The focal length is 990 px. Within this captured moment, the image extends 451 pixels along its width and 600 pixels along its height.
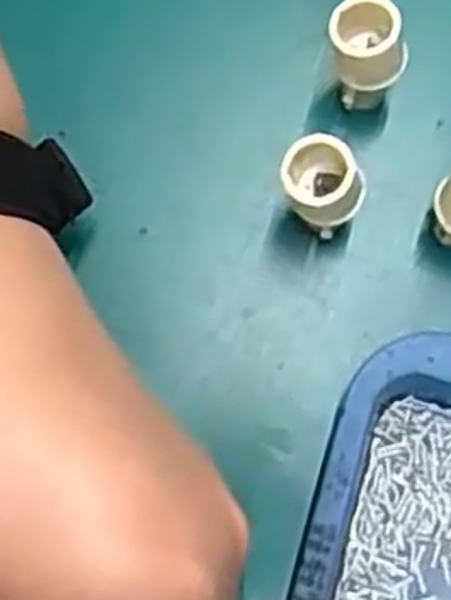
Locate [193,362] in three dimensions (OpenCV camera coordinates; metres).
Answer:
(-0.009, 0.017, 0.282)

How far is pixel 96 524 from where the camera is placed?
0.665 ft

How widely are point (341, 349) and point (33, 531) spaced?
108 mm

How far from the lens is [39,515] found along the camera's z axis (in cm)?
20.4

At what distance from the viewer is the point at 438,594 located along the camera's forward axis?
0.866 feet

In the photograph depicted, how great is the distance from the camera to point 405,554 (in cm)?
26.4

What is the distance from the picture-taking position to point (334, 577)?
9.84 inches

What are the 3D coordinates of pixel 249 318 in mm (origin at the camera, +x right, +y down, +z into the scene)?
(7, 5, 281)

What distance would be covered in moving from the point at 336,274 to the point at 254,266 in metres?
0.024

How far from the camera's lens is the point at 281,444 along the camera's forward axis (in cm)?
27.7

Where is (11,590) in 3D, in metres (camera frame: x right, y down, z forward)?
(-0.042, 0.057, 0.206)

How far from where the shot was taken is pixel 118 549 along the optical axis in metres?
0.201

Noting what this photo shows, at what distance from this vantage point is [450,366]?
0.834ft

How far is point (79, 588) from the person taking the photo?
20.0cm
